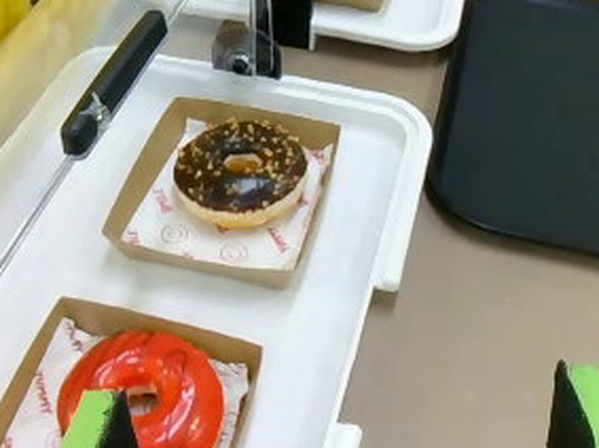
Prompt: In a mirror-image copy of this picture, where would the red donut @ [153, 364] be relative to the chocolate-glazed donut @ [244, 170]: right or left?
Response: Right

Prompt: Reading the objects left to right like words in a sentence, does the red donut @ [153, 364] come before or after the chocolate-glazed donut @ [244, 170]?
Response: Before

